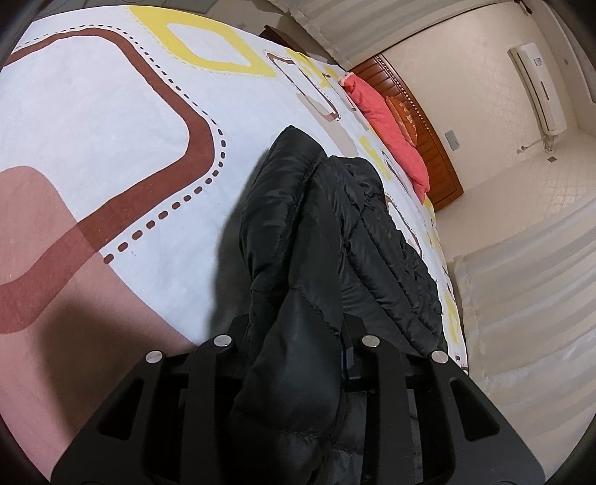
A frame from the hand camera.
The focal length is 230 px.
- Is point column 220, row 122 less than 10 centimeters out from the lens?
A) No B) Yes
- A
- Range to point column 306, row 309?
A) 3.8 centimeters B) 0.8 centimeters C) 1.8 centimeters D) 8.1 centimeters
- D
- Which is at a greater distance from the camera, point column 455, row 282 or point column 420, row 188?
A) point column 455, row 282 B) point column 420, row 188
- B
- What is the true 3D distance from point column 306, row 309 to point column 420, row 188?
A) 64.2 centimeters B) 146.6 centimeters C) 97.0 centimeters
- B
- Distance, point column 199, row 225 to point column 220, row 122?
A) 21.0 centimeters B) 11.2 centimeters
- B
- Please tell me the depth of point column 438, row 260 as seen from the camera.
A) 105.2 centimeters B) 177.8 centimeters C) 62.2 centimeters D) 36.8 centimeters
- A
